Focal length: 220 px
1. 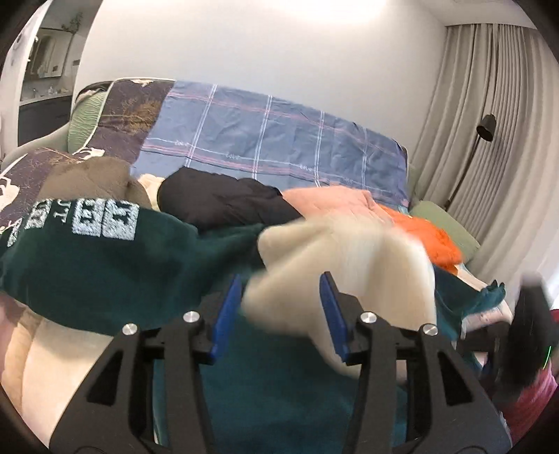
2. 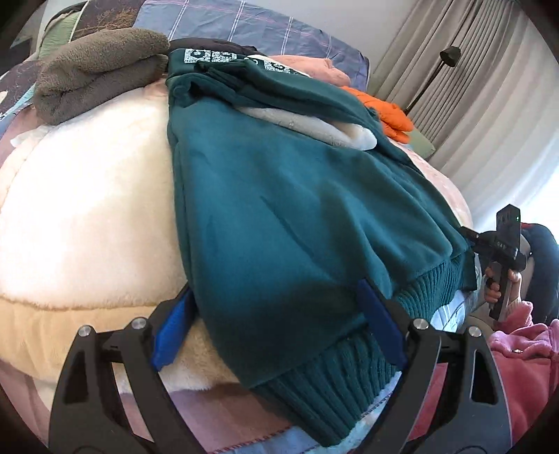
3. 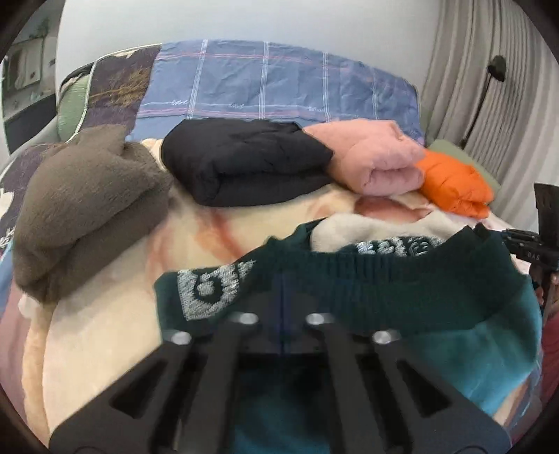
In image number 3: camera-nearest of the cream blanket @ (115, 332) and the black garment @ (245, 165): the cream blanket
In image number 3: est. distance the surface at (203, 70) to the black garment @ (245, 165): 83 centimeters
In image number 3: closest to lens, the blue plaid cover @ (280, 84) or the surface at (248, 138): the surface at (248, 138)
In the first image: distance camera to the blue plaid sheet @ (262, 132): 99 centimeters
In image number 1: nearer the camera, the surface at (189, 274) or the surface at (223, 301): the surface at (223, 301)
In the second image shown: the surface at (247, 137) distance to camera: 20 centimeters
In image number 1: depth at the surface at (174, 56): 86 centimeters
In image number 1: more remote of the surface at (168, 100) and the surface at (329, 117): the surface at (329, 117)
